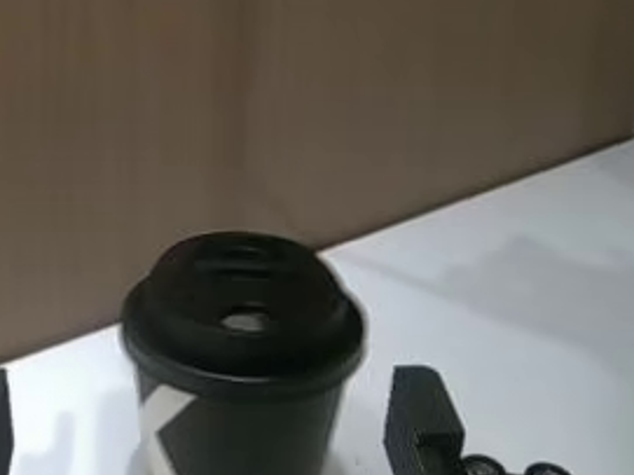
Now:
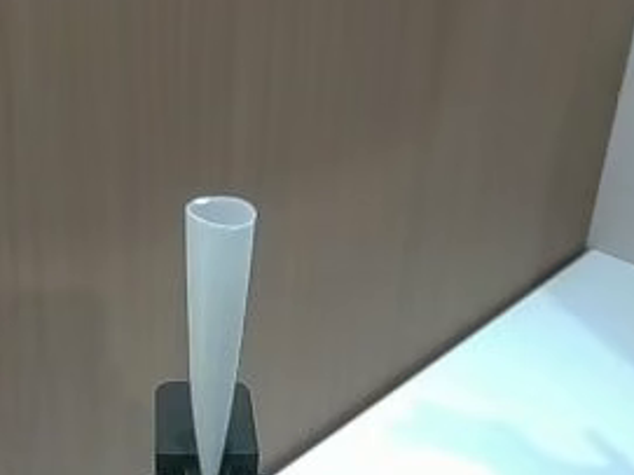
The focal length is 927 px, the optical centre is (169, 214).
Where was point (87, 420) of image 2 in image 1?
[123, 138]
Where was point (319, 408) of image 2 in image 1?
[349, 213]
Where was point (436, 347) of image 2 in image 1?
[471, 191]
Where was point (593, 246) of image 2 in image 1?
out of view
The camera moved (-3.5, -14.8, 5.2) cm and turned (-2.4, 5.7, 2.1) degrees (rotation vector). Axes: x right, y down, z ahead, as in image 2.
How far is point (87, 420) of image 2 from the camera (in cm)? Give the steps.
Match in image 1: (123, 138)
Lens distortion: small
With the camera's turn undone = (123, 138) rotated by (2.4, -5.7, -2.1) degrees = (26, 101)
Shift in y = 101 − 420 = -319 px
Pixels from centre = 101 − 214 = -113 px
Depth = (focal length × move down − pixels from centre × move ahead) / shift = (927 × (-14.8) − (-113) × 5.2) / (-319) = (-13719.6 − (-587.6)) / (-319) = -13132 / (-319) = 41.2 cm
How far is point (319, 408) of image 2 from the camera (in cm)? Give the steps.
Match in image 1: (349, 213)
Lens distortion: small
With the camera's turn undone = (349, 213) rotated by (2.4, -5.7, -2.1) degrees = (254, 170)
Shift in y = 170 − 408 = -238 px
Pixels from centre = 170 − 214 = -44 px
Depth = (focal length × move down − pixels from centre × move ahead) / shift = (927 × (-14.8) − (-44) × 5.2) / (-238) = (-13719.6 − (-228.8)) / (-238) = -13490.8 / (-238) = 56.7 cm
